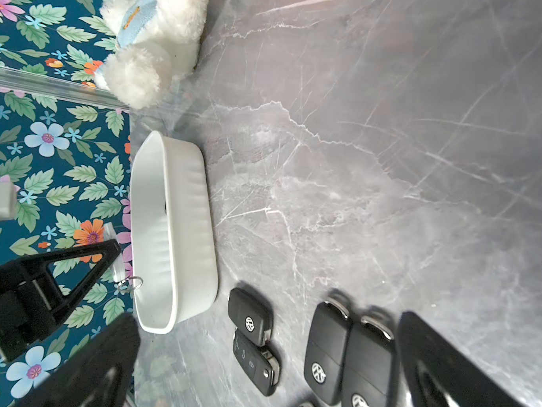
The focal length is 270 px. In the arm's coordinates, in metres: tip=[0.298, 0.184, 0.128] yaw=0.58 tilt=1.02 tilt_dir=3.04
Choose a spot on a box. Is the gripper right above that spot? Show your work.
Box: pixel (180, 232)
Spot straight below the gripper: (407, 275)
Gap right in the image: about -0.225 m
Gap up in the image: about 0.010 m
Image right, in the arm's axes = (cos(yaw), sin(yaw)) = (cos(0.58), sin(0.58)) = (0.836, 0.548)
Image up, in the arm's axes = (-sin(yaw), cos(yaw)) = (-0.548, 0.836)
Move = gap right * image right + gap up * image up = -0.225 * (0.836, 0.548) + 0.010 * (-0.548, 0.836) = (-0.194, -0.115) m
Goal = tip + move = (0.298, 0.184) + (-0.194, -0.115) = (0.104, 0.069) m
Distance to move = sqrt((-0.194)^2 + (-0.115)^2) = 0.226 m
Lined up (within 0.02 m)? 0.226 >= 0.02, so no
